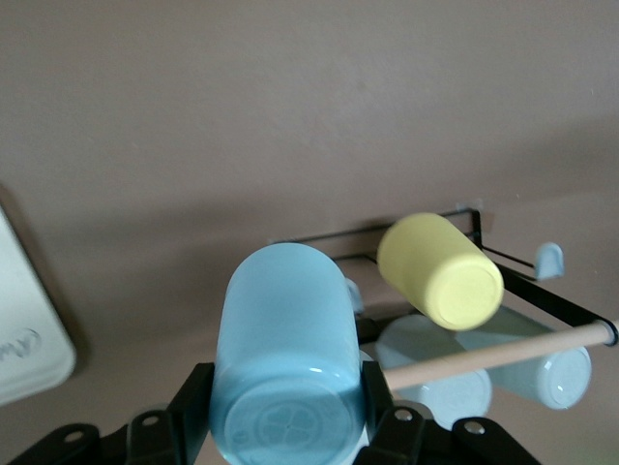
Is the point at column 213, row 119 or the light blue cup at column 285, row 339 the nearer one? the light blue cup at column 285, row 339
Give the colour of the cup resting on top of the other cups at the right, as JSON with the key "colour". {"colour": "yellow"}
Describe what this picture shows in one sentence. Several plastic cups sit upside down on a black rack with a wooden bar, with black gripper parts at the bottom edge and part of a white object at the left.
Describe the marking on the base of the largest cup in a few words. A round, petal-like embossed design
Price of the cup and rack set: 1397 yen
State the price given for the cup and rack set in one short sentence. The cup and rack set costs 1397 yen.
